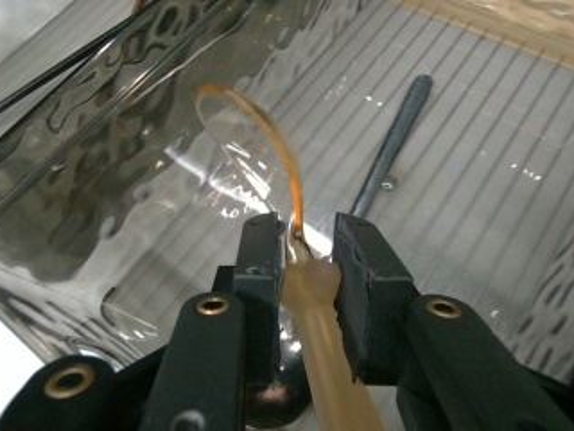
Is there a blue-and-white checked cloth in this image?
no
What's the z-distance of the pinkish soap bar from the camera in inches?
no pinkish soap bar in this image
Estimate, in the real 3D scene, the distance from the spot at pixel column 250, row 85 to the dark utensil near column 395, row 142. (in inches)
3.1
